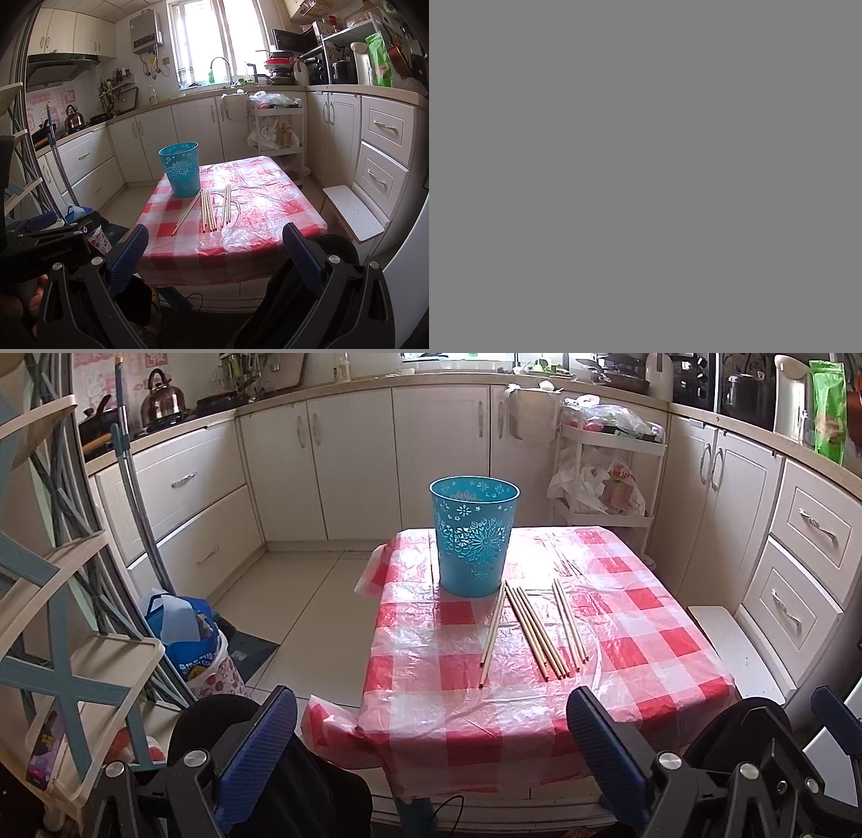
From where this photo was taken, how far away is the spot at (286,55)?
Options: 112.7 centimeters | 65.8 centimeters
112.7 centimeters
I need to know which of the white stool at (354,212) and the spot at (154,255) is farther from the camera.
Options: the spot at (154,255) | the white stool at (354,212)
the white stool at (354,212)
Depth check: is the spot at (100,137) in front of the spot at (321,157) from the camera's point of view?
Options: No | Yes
No
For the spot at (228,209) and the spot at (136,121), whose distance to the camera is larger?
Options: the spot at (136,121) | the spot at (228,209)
the spot at (136,121)
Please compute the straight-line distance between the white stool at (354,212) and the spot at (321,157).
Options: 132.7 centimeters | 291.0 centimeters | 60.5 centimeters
60.5 centimeters
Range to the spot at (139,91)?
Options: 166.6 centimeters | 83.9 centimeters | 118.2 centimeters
166.6 centimeters
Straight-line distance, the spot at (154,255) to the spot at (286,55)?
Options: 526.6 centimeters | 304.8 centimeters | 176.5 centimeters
176.5 centimeters
